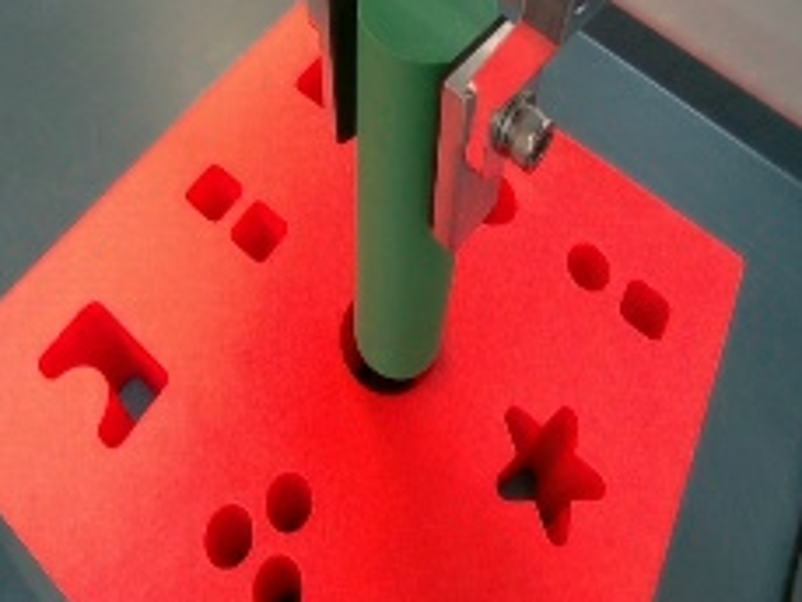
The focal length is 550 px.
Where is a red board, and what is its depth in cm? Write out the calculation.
Position in the image: (274, 533)
Endpoints: (36, 270), (661, 562)
Apparent size = √((661 − 36)² + (562 − 270)²) = 690 px
True size ≈ 23.6 cm
Distance = focal length × true size / apparent size = 550 × 23.6 / 690 = 18.8 cm
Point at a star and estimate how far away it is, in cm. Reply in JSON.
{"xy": [548, 470], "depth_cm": 21.8}
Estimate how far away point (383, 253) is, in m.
0.154
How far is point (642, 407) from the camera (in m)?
0.200
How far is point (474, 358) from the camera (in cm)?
20.4
